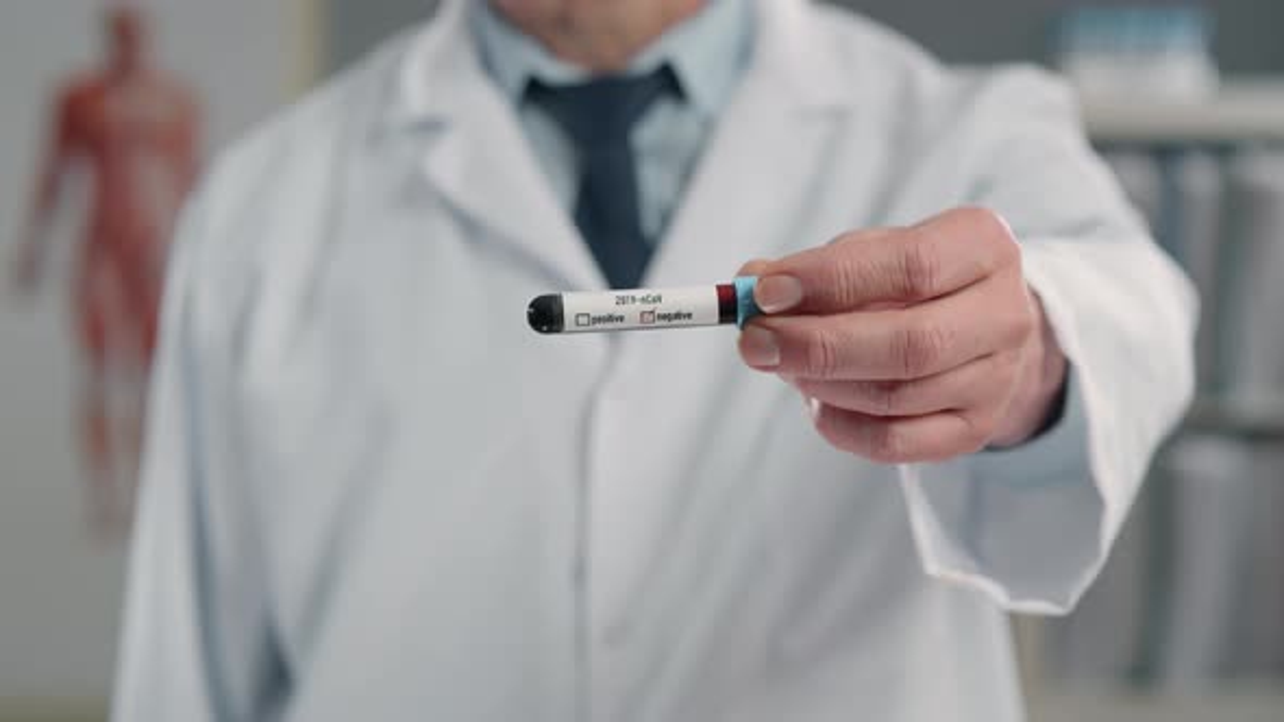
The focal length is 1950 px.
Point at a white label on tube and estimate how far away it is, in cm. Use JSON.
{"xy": [640, 309], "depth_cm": 73.8}
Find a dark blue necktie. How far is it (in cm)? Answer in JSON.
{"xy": [608, 164], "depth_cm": 102.5}
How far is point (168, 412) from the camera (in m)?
1.053
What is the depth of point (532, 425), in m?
0.991
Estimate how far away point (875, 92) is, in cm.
106.6
